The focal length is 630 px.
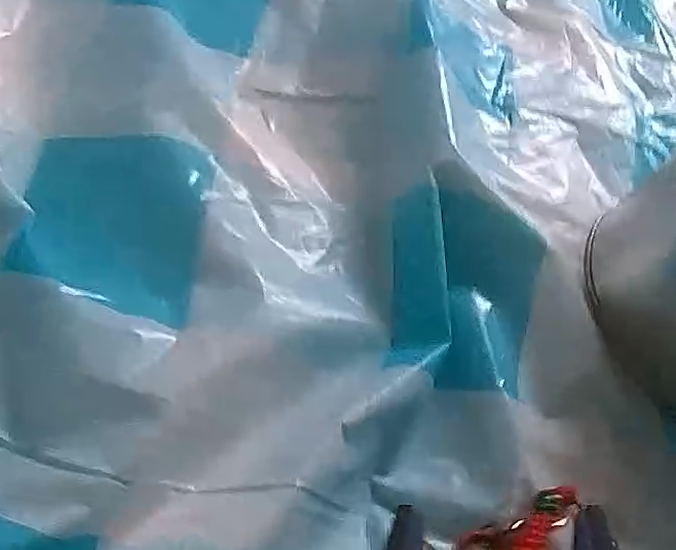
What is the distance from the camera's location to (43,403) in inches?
5.16

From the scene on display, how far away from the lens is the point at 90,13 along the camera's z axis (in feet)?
0.628

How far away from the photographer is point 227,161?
0.575 feet

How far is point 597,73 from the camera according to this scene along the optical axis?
0.839 ft

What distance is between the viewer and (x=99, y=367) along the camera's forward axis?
0.135 m

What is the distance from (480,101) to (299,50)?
0.066 m

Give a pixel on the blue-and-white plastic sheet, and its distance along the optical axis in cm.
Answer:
(86,232), 15.5 cm

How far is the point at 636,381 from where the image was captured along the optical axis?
0.181 meters

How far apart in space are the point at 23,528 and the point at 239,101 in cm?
13.4

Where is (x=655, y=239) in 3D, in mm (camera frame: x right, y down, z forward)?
(91, -12, 168)

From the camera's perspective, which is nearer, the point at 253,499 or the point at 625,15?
the point at 253,499

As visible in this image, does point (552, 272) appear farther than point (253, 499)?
Yes

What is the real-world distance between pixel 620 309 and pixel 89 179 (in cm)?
16.0

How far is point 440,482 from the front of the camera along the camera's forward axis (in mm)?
152

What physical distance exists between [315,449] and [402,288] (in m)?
0.051

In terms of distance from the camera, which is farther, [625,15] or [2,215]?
[625,15]

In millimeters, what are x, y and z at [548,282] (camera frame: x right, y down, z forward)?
(61, 1, 177)

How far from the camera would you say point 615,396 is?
0.576 feet
